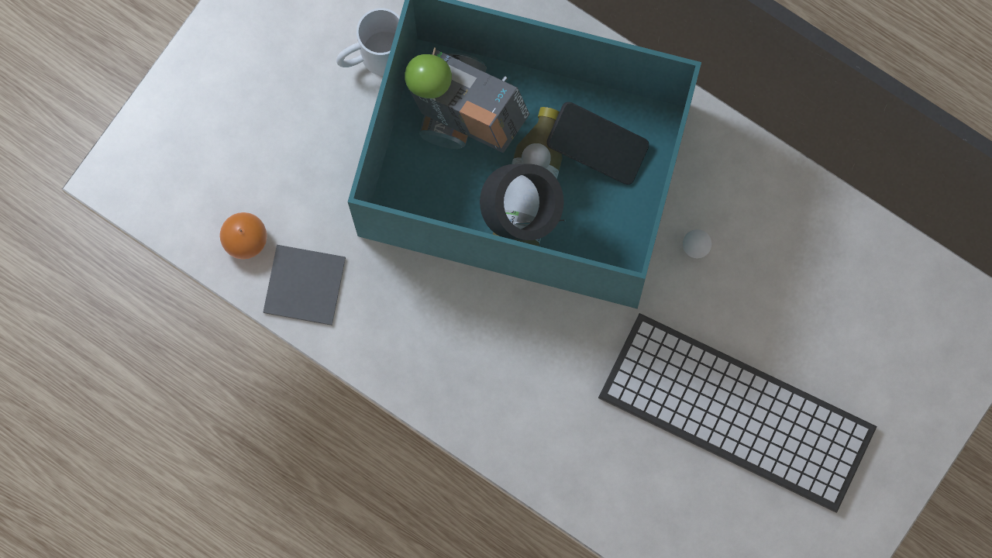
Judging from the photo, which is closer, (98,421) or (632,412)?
(632,412)

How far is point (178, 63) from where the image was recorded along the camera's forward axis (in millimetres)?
3668

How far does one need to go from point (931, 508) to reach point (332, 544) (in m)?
0.99

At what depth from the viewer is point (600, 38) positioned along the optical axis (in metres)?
3.44

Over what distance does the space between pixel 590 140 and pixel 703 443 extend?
17.41 inches

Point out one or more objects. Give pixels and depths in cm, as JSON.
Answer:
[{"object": "box", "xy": [477, 105], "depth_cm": 347.2}, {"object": "tile", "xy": [304, 284], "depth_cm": 360.0}]

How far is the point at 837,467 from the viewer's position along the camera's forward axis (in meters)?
3.54

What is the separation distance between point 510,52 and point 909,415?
2.429ft

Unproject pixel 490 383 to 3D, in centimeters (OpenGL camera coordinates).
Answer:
(-0.8, -14.3, -357.9)

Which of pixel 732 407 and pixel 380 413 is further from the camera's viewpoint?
pixel 380 413

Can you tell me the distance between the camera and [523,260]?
347.2cm

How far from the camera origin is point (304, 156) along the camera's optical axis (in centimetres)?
364.1

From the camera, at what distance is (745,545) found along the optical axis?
11.595 feet

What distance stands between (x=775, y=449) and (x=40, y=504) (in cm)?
137.3

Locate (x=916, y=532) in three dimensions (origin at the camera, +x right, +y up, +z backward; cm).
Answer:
(69.0, -41.5, -428.8)

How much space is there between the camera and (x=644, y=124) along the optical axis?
3643 mm

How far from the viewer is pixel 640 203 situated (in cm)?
362.2

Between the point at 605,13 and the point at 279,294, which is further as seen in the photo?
the point at 605,13
